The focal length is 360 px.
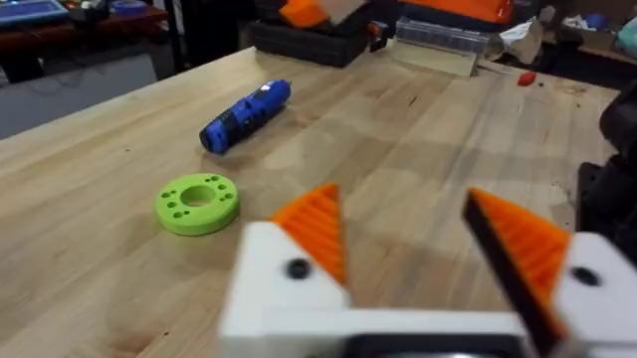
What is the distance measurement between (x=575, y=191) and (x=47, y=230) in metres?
0.637

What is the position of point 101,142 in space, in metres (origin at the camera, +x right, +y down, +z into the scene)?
(-0.302, -0.056, 0.510)

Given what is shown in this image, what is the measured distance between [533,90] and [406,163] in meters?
0.438

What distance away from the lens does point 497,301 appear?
1.108 feet

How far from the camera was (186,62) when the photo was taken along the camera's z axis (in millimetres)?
2788

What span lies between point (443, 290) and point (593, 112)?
57.5 centimetres

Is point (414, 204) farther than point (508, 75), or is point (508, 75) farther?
point (508, 75)

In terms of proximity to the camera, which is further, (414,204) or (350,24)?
(350,24)

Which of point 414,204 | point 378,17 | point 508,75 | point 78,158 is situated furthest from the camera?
point 378,17

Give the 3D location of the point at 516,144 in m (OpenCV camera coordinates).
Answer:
(0.317, -0.060, 0.574)

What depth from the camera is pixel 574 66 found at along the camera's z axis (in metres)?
1.148

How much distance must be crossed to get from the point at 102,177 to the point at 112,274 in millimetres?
164

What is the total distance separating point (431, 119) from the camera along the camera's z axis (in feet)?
2.043

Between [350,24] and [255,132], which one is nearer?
[255,132]

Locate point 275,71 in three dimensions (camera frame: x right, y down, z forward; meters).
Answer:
(-0.085, -0.234, 0.759)

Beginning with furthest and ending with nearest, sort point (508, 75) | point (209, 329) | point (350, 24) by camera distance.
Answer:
point (508, 75) > point (350, 24) > point (209, 329)

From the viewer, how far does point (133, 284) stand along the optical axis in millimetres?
330

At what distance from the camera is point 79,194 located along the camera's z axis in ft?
1.386

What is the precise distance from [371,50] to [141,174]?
64.5 cm

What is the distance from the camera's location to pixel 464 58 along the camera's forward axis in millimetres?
780

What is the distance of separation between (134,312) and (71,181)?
226 mm

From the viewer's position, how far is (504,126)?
618 mm

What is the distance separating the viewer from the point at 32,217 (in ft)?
1.278
